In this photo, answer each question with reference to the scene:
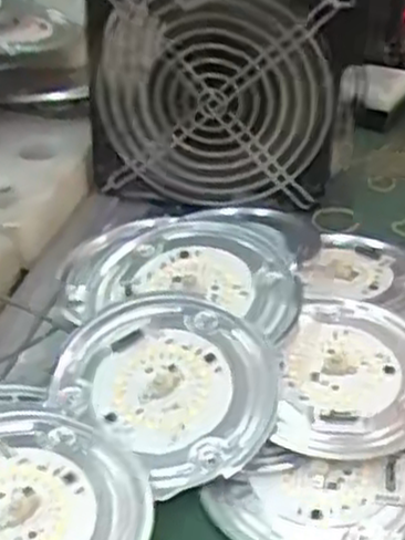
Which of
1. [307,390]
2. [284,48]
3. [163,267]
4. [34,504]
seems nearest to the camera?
[34,504]

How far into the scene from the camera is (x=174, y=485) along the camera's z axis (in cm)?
36.7

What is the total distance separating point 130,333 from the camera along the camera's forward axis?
0.41 m

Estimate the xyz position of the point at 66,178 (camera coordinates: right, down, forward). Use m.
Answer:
(-0.084, -0.056, 0.552)

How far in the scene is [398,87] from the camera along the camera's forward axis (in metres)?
0.70

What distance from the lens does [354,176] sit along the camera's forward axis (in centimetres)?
58.6

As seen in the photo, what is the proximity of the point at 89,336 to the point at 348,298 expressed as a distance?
14.0 centimetres

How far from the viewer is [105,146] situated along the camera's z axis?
556mm

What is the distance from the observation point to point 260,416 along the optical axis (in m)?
0.39

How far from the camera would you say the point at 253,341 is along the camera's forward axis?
16.14 inches

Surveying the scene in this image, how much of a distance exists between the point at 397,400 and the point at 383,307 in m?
0.07

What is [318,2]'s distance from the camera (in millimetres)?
490

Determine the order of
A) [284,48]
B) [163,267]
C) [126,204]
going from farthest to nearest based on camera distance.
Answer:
[126,204] > [284,48] > [163,267]

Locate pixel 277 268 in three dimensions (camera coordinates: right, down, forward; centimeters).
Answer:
(3.9, -0.1, 45.3)

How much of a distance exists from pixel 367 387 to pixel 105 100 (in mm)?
253

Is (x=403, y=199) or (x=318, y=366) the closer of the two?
(x=318, y=366)

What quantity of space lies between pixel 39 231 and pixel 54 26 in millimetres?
191

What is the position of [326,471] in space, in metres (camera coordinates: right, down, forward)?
(0.055, 0.089, 0.372)

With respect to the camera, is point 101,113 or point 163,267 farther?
point 101,113

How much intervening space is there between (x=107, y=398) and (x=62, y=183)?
0.640 ft

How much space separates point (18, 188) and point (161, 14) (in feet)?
0.44

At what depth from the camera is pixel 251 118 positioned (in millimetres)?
533

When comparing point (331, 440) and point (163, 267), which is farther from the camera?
point (163, 267)
